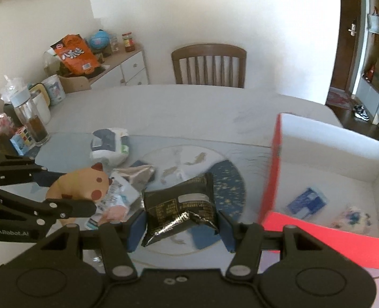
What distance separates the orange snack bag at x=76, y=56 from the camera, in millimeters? About 726 mm.
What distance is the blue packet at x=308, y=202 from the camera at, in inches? About 11.2 in.
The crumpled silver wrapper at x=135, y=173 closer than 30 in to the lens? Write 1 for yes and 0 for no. 1
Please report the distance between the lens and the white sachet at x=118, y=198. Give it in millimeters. About 314 mm.
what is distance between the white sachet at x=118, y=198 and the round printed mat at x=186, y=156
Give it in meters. About 0.169 m.
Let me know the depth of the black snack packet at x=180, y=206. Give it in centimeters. About 13.4 cm.
